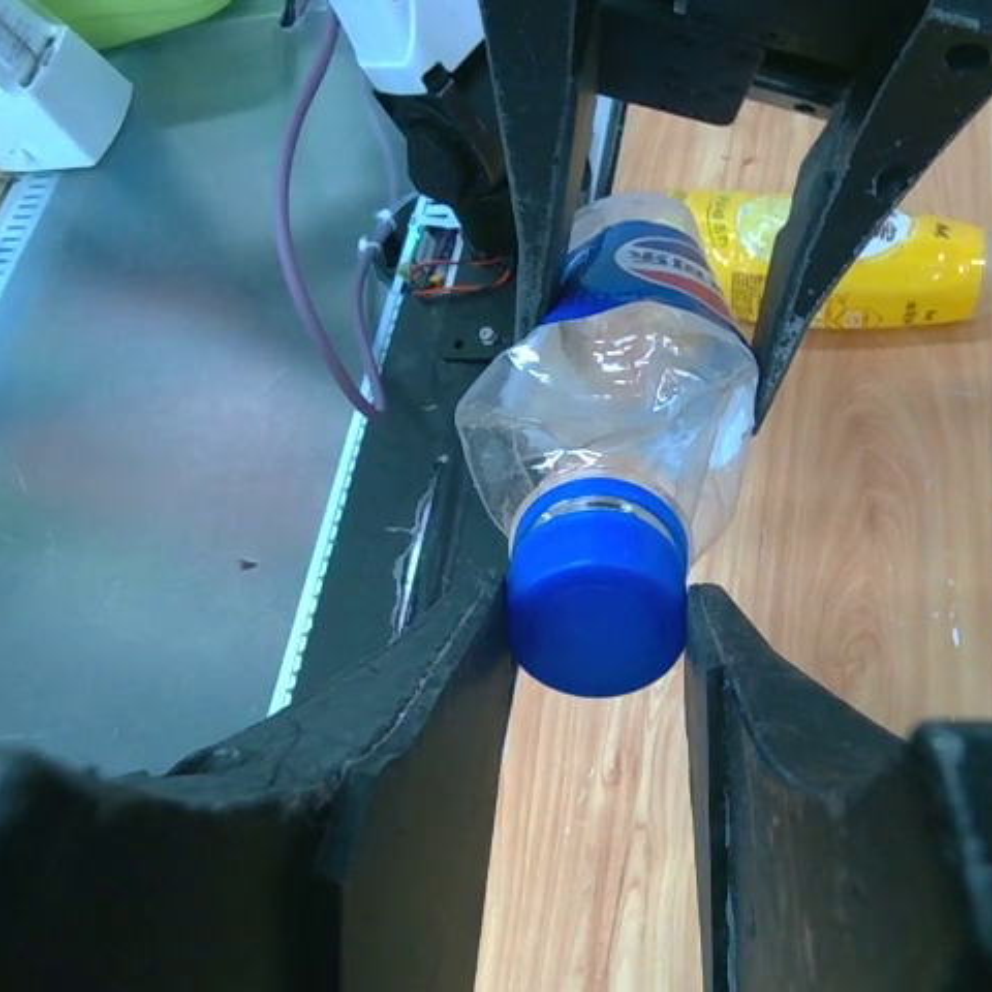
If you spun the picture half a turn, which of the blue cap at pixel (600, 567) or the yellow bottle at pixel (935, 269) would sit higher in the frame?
the blue cap
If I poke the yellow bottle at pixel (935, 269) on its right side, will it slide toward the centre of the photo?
yes
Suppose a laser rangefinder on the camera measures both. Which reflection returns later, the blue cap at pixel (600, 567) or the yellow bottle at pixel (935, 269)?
the yellow bottle
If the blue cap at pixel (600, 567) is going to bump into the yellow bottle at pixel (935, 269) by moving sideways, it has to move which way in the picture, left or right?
right
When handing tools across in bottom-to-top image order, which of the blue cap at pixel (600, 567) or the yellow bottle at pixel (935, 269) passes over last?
the yellow bottle
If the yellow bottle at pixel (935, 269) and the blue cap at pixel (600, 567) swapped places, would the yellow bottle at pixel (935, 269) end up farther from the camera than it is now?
no
